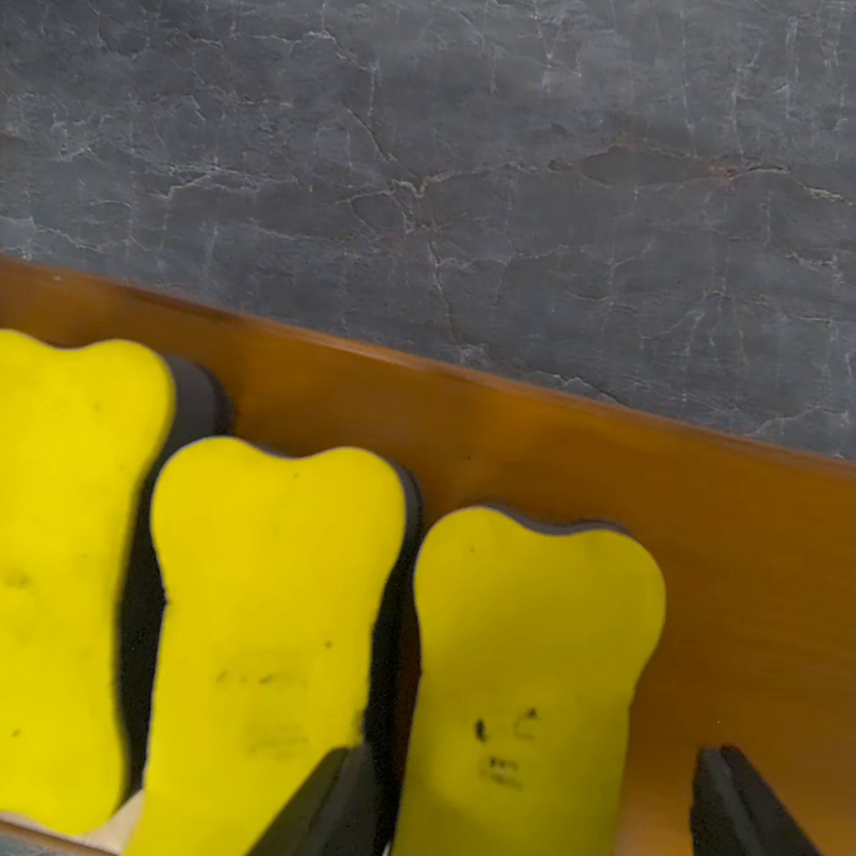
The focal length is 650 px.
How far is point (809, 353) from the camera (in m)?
0.262
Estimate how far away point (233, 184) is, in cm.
27.2
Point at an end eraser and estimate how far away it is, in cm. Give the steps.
Position in the image: (530, 619)
Opposite edges: (405, 756), (622, 787)
Size in pixels = sqrt((622 - 405)^2 + (787 - 756)^2) = 219 px
Physical size ≈ 3.2 cm
Depth = focal length * physical size / size in pixels = 650 * 3.2 / 219 = 9.5 cm
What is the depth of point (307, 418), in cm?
12.1
